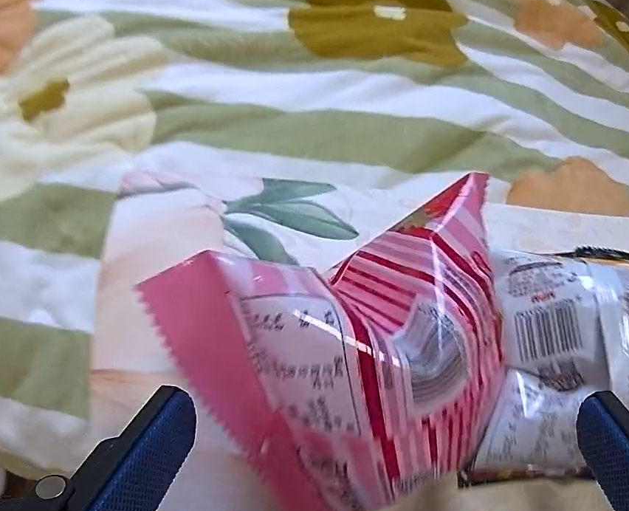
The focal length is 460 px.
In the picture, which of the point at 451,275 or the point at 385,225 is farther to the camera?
the point at 385,225

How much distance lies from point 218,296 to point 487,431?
0.13m

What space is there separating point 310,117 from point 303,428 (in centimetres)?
43.2

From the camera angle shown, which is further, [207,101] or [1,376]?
[207,101]

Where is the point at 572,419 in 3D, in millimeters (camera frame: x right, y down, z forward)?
(104, 68, 157)

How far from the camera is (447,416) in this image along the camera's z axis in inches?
4.72

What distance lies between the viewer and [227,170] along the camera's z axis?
0.46 metres

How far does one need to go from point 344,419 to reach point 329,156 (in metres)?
0.39

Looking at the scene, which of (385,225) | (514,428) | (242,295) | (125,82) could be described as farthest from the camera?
(125,82)

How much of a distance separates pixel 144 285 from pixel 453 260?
3.47 inches

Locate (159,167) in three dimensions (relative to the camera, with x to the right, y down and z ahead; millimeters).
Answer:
(-162, -90, 448)

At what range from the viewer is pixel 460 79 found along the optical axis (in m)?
0.58

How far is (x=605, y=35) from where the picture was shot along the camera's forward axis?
2.575 ft

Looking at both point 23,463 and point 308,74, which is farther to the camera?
point 308,74

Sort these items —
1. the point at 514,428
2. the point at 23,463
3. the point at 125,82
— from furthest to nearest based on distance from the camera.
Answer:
the point at 125,82
the point at 23,463
the point at 514,428

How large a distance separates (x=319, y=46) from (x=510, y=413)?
0.52 meters

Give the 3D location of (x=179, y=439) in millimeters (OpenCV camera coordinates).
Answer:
(-34, 44, 102)

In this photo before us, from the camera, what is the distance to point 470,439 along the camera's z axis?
0.14 meters

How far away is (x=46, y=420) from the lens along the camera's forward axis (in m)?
0.35

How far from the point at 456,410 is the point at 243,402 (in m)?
0.06

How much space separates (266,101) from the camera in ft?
1.65

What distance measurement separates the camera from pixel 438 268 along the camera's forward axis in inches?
5.11

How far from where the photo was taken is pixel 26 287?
36.7 cm
